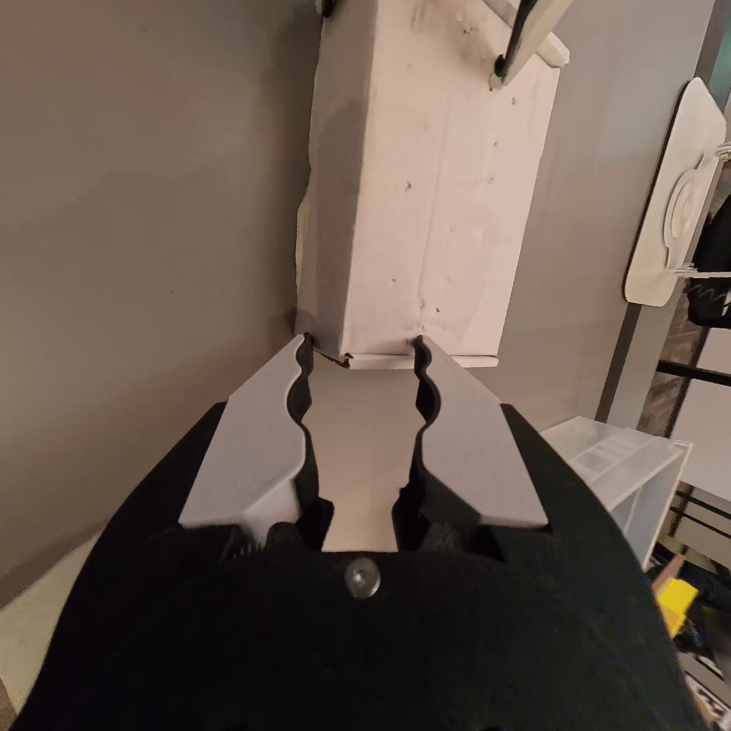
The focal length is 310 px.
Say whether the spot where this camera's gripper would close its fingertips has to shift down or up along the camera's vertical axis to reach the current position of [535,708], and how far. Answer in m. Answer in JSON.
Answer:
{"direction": "down", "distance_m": 0.057}

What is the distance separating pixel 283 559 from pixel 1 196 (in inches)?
5.91

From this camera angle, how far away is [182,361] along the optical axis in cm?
14.4

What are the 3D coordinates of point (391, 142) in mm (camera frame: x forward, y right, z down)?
(117, 10, -85)

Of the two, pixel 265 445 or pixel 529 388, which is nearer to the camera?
pixel 265 445

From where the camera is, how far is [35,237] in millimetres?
109

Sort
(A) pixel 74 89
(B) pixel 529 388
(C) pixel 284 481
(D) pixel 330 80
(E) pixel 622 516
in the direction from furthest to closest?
(E) pixel 622 516 → (B) pixel 529 388 → (D) pixel 330 80 → (A) pixel 74 89 → (C) pixel 284 481

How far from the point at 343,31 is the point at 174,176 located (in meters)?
0.087

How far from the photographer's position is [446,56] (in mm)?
119

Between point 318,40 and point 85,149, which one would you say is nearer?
point 85,149

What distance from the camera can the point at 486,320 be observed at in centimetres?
17.1

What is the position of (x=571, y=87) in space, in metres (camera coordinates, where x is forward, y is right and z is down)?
(0.229, 0.154, -0.208)

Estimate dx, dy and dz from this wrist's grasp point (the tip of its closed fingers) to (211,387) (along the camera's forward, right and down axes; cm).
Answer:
(0.2, -7.8, 2.6)

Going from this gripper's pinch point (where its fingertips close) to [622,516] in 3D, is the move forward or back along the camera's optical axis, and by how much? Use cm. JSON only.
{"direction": "forward", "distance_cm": 21.9}

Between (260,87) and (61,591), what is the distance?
24.6cm

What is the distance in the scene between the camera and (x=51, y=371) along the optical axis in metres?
0.121

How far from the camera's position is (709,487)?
11.108ft

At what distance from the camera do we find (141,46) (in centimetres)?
11.1

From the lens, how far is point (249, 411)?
87mm

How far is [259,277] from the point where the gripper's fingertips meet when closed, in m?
0.061

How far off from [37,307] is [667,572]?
2.781 metres

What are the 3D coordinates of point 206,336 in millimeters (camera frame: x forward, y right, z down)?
(147, -76, -14)

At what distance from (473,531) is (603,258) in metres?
0.375

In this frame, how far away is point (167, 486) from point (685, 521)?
671.5 centimetres

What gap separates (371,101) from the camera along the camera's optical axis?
10.9 cm

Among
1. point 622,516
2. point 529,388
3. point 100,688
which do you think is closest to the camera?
point 100,688

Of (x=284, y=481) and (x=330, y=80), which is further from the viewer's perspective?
(x=330, y=80)
